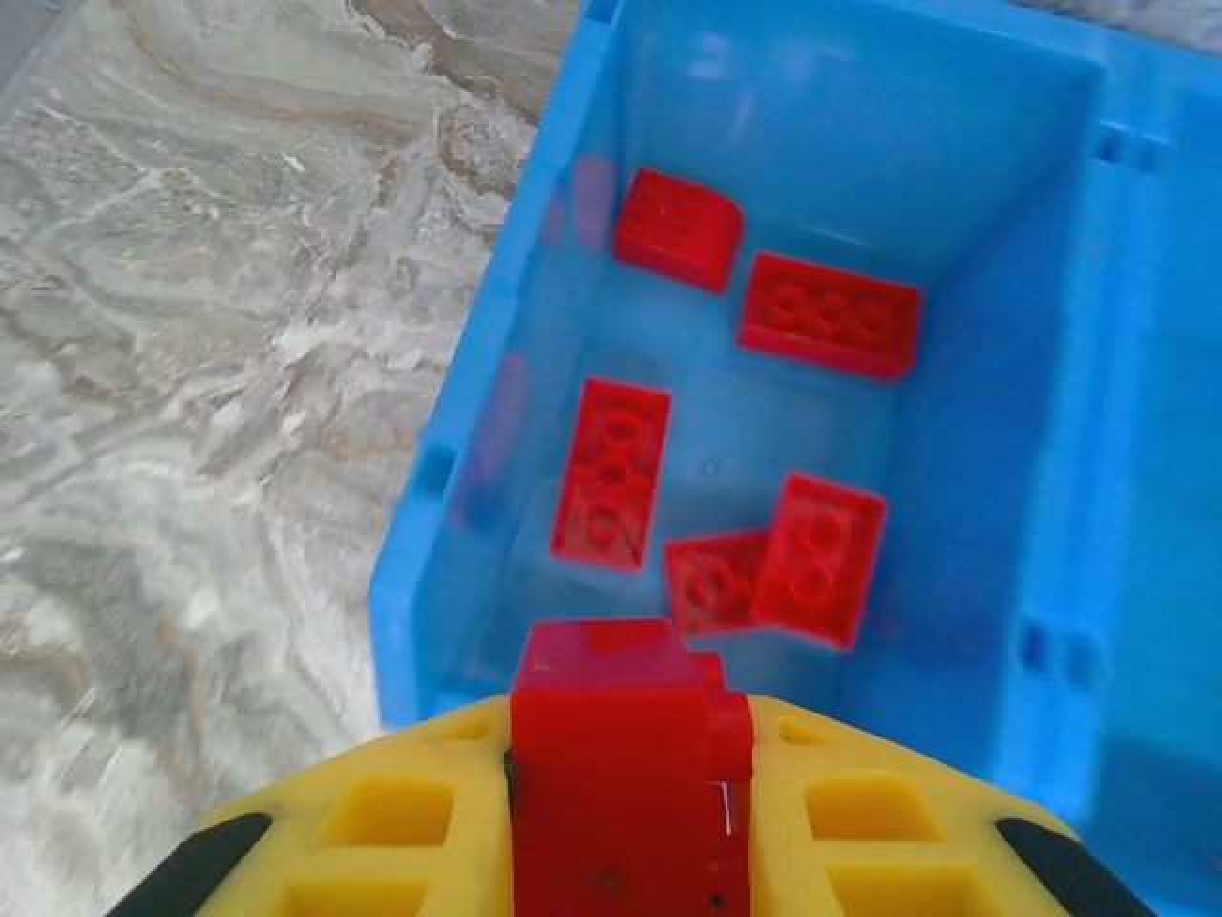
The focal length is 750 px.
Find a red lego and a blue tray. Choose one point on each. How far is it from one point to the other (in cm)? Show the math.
Red lego: at (676, 228), depth ≈ 28.5 cm
Blue tray: at (1012, 161), depth ≈ 23.8 cm
Difference across the image ≈ 10.5 cm
Depth difference = 28.5 - 23.8 = 4.7 cm
Distance = √(difference across the image² + depth difference²) = √(10.5² + 4.7²) = 11.5 cm
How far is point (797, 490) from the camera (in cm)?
24.2
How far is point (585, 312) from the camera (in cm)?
28.7
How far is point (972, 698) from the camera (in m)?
0.176
